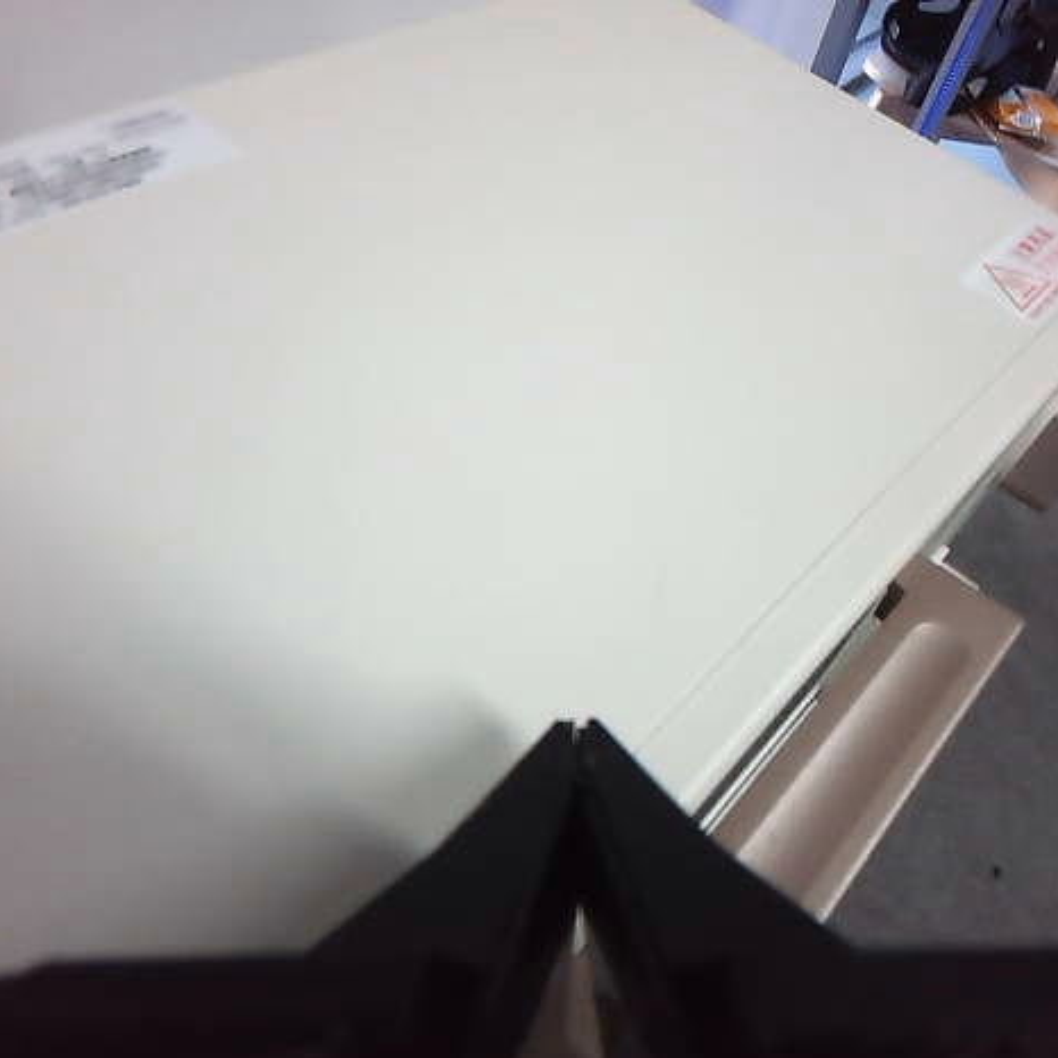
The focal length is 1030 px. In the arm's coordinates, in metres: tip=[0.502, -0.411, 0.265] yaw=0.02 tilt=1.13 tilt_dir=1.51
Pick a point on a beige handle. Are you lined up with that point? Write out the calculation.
Beige handle: pixel (827, 793)
Going straight down, the gripper lands at: (540, 920)
Offset right in the picture ≈ 0.053 m
Offset up in the picture ≈ 0.032 m
Picture right, in the arm's axes = (cos(yaw), sin(yaw)) = (cos(0.02), sin(0.02)) = (1.000, 0.020)
Picture up, in the arm's axes = (-sin(yaw), cos(yaw)) = (-0.020, 1.000)
Move = offset right · picture right + offset up · picture up = 0.053 · (1.000, 0.020) + 0.032 · (-0.020, 1.000) = (0.052, 0.033) m
Target = tip + move = (0.502, -0.411) + (0.052, 0.033) = (0.554, -0.378) m
Length of the move = √(0.052² + 0.033²) = 0.062 m
Lined up (within 0.02 m)? 0.062 ≥ 0.02, so no
